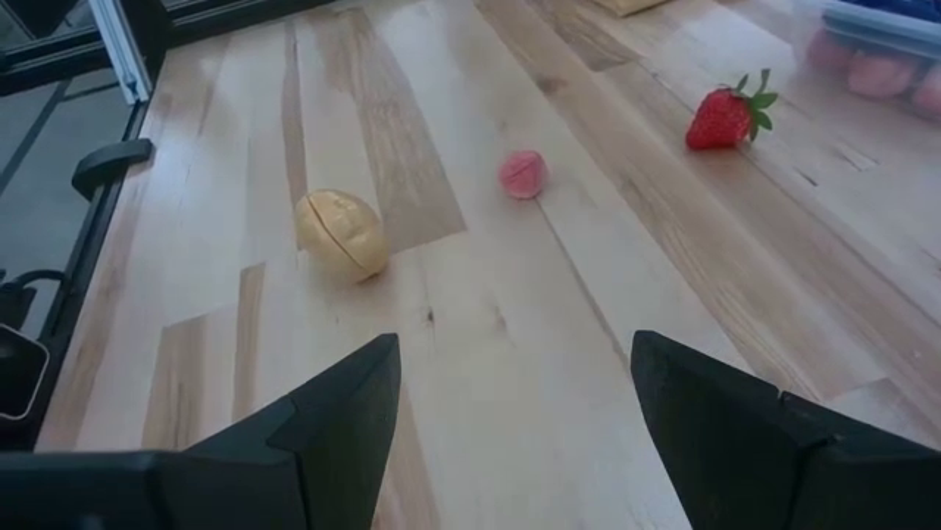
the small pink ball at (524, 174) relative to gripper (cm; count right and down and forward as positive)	1.9, -1.0, 17.6
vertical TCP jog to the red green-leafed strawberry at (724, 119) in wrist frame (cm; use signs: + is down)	-4.0
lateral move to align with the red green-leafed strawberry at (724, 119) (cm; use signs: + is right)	13.1
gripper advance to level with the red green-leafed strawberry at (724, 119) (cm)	18.3
